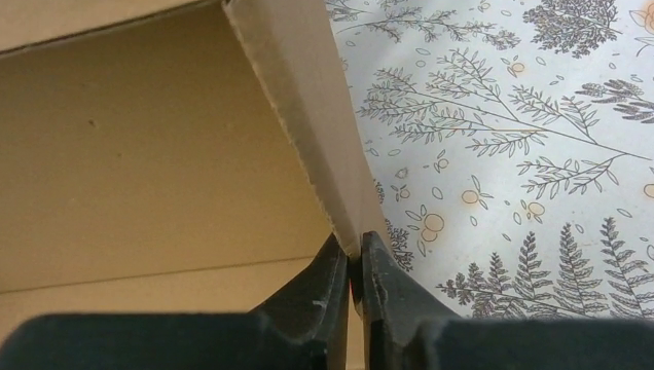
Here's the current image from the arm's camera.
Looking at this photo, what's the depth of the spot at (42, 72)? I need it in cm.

~11.6 centimetres

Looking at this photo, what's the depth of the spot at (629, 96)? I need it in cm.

~23.6 centimetres

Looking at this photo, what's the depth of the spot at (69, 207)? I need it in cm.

~17.1 centimetres

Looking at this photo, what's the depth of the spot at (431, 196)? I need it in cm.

~24.2 centimetres

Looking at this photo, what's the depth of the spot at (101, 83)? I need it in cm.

~11.9 centimetres

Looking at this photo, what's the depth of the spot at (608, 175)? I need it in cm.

~21.7 centimetres

